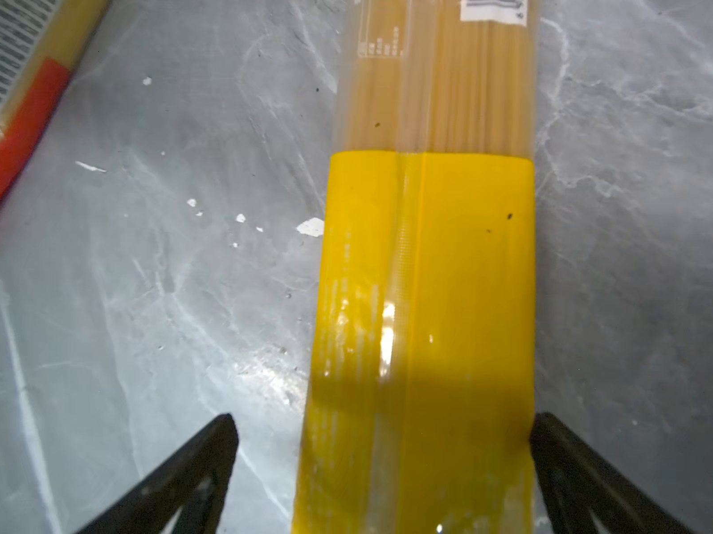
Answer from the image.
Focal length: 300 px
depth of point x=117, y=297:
16 cm.
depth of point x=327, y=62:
15 cm.
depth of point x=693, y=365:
11 cm.
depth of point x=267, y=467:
14 cm.
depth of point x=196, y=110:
16 cm.
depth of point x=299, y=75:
15 cm.
